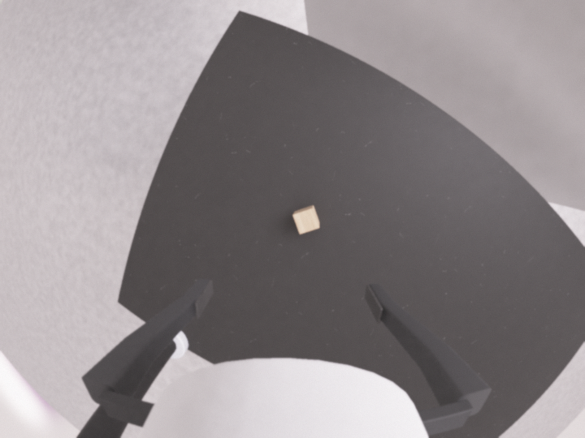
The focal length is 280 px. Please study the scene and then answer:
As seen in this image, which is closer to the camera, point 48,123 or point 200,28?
point 200,28

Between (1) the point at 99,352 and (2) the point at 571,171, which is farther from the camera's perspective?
(1) the point at 99,352

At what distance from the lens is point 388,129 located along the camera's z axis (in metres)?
0.413

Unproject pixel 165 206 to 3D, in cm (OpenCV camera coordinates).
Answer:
(-23.8, -2.4, 47.8)

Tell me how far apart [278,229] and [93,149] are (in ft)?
5.240

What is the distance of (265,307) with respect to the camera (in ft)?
1.628

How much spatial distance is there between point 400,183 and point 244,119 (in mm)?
280

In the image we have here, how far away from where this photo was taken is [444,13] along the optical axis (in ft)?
1.295

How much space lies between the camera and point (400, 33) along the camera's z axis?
0.571m

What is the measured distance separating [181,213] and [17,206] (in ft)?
8.158

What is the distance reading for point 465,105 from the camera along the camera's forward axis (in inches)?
28.64

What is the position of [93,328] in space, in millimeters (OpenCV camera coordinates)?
(-1598, 882, 1682)

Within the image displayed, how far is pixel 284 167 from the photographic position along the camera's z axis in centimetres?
44.3

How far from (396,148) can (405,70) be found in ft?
1.777

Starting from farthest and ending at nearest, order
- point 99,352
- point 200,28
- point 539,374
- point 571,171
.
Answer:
1. point 99,352
2. point 200,28
3. point 571,171
4. point 539,374

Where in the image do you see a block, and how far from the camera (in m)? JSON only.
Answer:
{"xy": [306, 219], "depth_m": 0.423}

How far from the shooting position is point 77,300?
64.75 inches

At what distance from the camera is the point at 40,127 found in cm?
140.2
